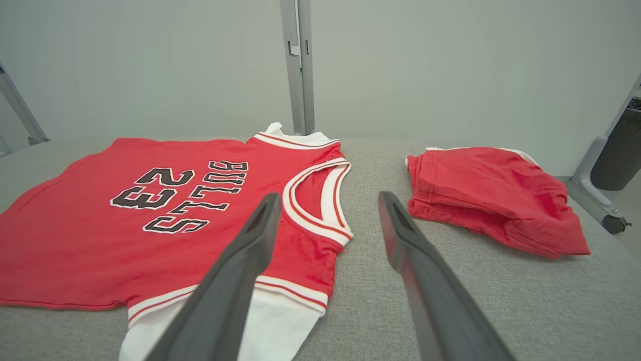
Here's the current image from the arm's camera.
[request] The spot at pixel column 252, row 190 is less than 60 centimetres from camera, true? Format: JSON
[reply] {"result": true}
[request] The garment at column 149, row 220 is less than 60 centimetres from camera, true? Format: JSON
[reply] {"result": true}
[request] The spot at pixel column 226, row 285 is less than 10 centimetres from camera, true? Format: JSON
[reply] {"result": true}
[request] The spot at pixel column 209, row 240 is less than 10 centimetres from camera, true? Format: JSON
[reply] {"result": false}
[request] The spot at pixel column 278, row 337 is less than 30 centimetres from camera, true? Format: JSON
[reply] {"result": true}
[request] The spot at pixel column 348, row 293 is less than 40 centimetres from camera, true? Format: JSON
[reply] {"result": true}
